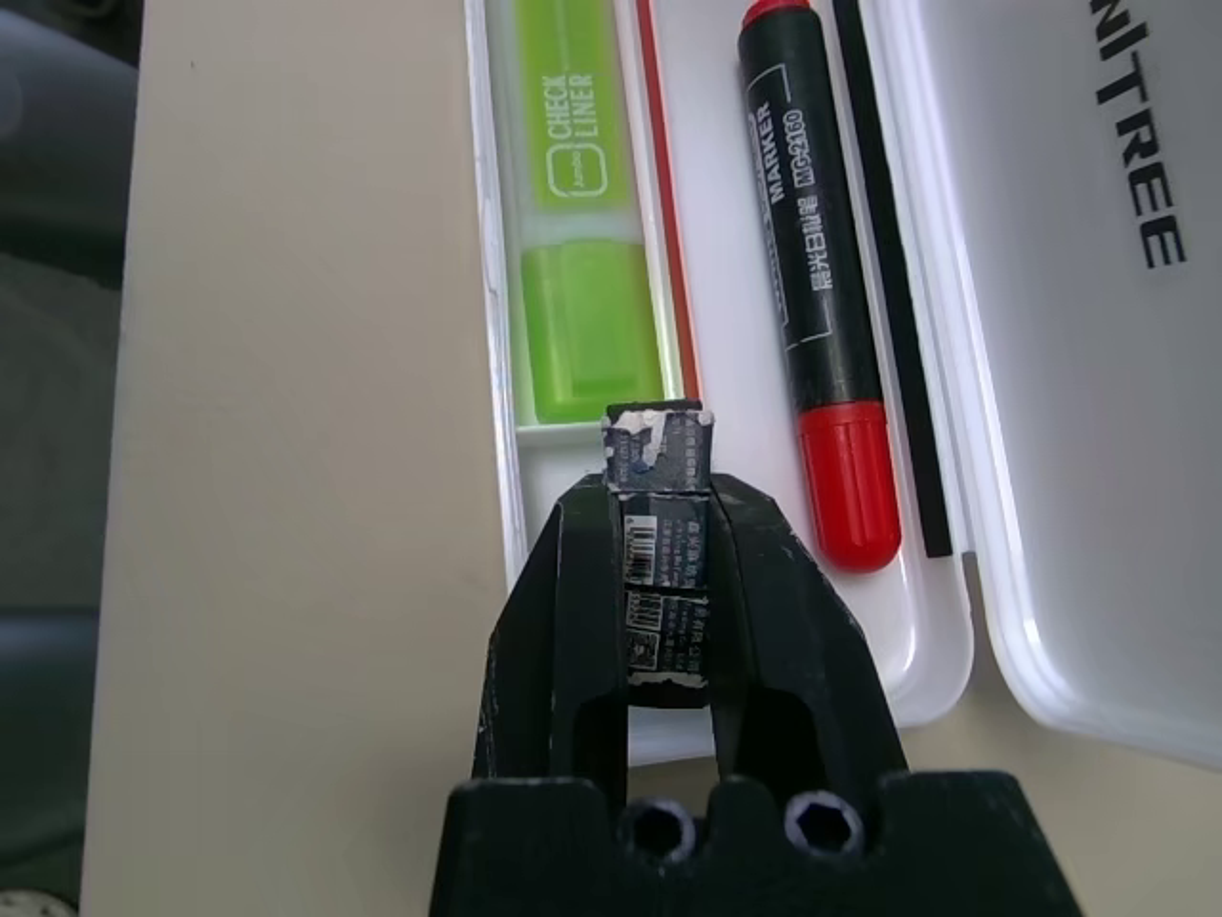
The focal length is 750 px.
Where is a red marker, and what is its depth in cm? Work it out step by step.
Location: (791, 106)
Edges: (776, 292), (863, 278)
Apparent span = √((863 - 776)² + (292 - 278)²) = 88 px
Actual span ≈ 1.7 cm
Distance from the camera = focal length · actual span / apparent span = 750 · 1.7 / 88 = 14.5 cm
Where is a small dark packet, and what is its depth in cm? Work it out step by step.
Location: (663, 524)
Edges: (664, 495), (664, 587)
Apparent span = 587 - 495 = 92 px
Actual span ≈ 1.3 cm
Distance from the camera = focal length · actual span / apparent span = 750 · 1.3 / 92 = 10.6 cm
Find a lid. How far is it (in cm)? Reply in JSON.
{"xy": [1054, 128], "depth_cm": 12.0}
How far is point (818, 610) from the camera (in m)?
0.09
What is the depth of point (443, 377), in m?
0.15
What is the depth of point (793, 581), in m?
0.09
